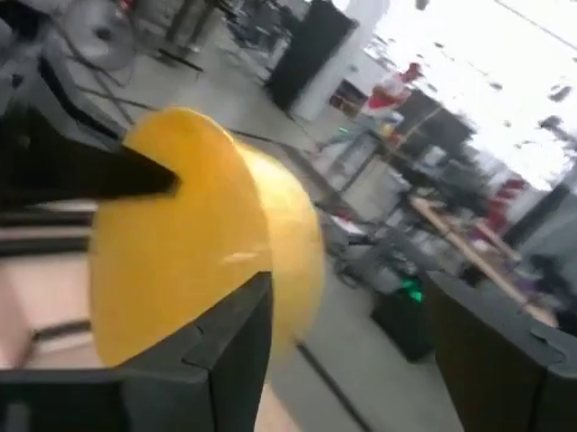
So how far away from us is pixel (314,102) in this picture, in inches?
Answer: 178 inches.
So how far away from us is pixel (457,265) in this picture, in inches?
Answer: 168 inches.
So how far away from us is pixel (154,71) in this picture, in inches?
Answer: 153 inches.
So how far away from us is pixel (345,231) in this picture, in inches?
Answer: 138 inches.
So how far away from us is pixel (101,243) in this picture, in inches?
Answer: 8 inches.
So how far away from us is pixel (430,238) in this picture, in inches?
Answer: 144 inches.
